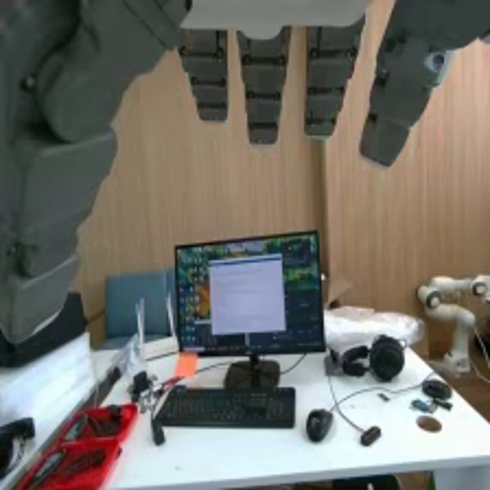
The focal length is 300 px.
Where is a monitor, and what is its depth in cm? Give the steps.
Location: (252, 298)
Edges: (178, 313), (320, 303)
Span in pixels = sqrt((320 - 178)**2 + (313 - 303)**2) = 142 px
Real span ~ 52.6 cm
Depth = focal length * real span / span in pixels = 300 * 52.6 / 142 = 111.1 cm
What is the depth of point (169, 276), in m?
2.660
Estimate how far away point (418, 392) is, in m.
0.935
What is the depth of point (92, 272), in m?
2.917
